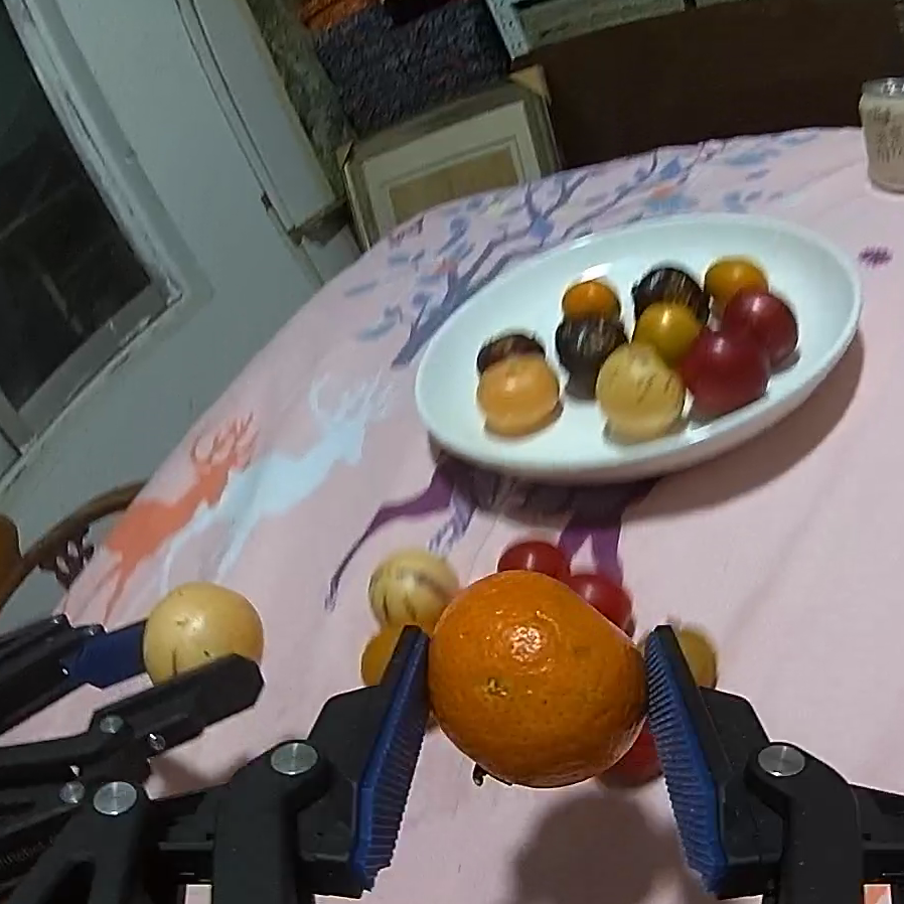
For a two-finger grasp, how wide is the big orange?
~1.7 inches.

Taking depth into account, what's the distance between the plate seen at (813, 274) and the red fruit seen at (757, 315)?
~3.3 inches.

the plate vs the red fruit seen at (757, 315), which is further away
The plate.

